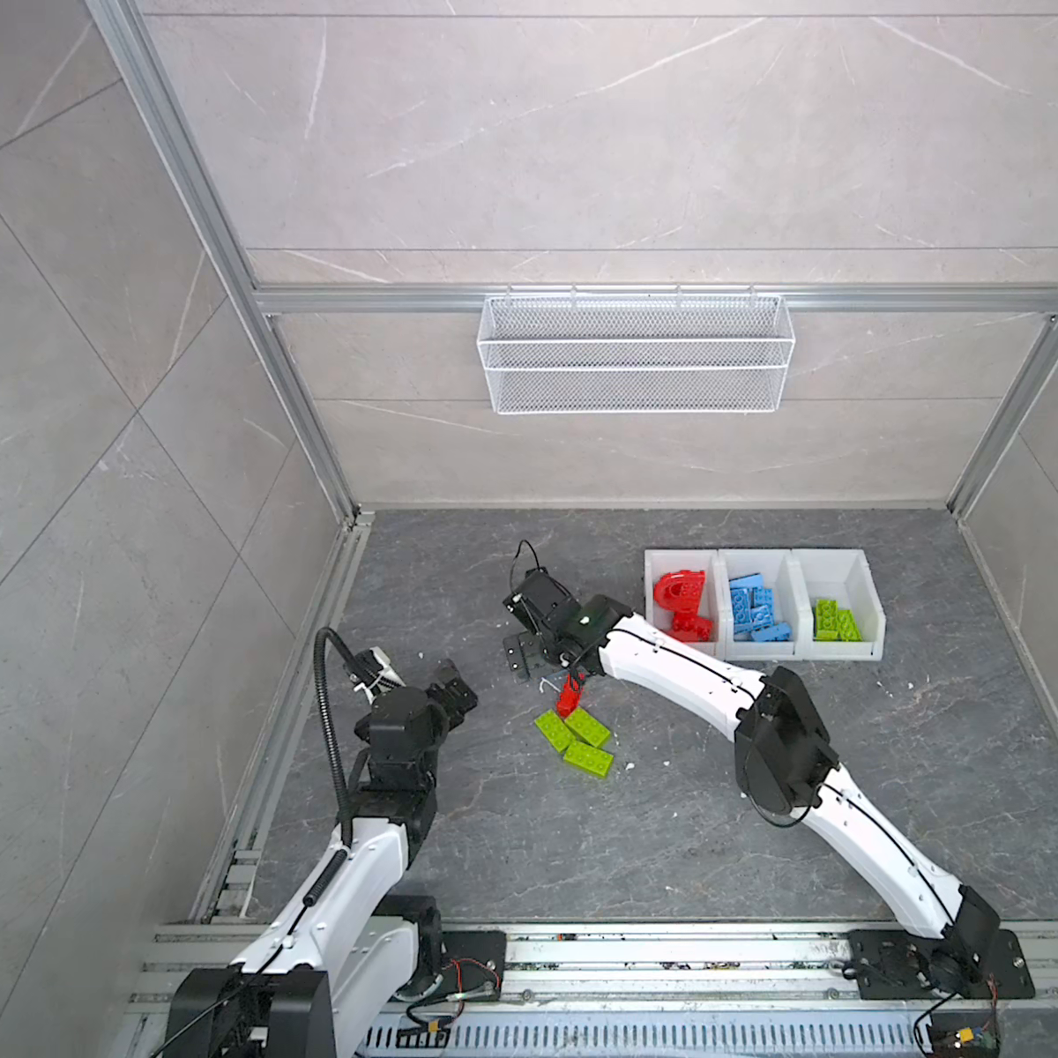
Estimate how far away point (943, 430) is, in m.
1.15
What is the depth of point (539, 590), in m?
0.77
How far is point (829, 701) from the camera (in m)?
0.97
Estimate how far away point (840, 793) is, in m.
0.65
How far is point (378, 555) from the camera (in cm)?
116.3
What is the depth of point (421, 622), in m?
1.07
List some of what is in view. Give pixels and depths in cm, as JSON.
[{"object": "blue brick", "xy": [745, 614], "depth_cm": 100.5}, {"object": "green brick", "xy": [599, 763], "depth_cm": 89.6}, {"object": "red arch lego piece", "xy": [680, 591], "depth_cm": 104.5}, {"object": "green brick", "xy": [555, 729], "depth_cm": 93.5}, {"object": "green brick", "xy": [579, 720], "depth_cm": 93.5}, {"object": "white wire mesh basket", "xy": [730, 361], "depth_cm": 89.9}]
